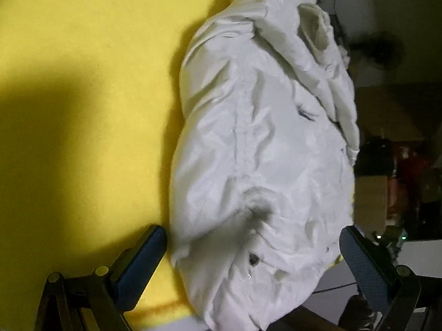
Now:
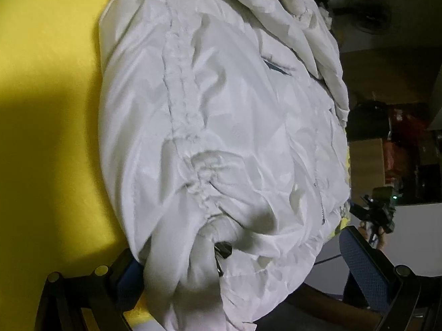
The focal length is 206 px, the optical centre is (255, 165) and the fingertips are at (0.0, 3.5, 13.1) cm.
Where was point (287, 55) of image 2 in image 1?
[313, 102]
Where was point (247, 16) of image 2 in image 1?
[287, 70]
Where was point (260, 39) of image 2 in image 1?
[293, 89]
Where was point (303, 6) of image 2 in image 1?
[330, 58]
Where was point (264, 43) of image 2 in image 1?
[296, 92]
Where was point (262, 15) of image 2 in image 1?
[300, 72]
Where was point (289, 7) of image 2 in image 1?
[318, 57]
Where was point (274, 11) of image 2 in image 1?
[309, 69]
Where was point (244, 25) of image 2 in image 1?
[283, 77]
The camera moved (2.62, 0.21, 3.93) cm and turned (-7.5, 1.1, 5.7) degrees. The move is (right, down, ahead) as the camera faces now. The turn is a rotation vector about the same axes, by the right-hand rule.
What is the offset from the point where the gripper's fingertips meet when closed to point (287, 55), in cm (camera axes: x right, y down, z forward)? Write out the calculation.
In image 1: (313, 102)
Lens distortion: too large to triangulate
Depth by eye ~ 21.8 cm
Right of the camera ~ 3.8 cm
Down from the camera ~ -13.2 cm
Offset = (right, down, depth) - fingertips = (3.8, -13.2, 21.8) - (0.0, 3.5, 13.1) = (3.8, -16.7, 8.7) cm
Between the fingers? no
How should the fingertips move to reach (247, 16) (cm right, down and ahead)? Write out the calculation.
In image 1: (287, 70)
Lens distortion: too large to triangulate
Depth by eye ~ 15.2 cm
Right of the camera ~ -0.7 cm
Down from the camera ~ -13.7 cm
Offset = (right, down, depth) - fingertips = (-0.7, -13.7, 15.2) - (0.0, 3.5, 13.1) = (-0.7, -17.2, 2.1) cm
Between the fingers? no
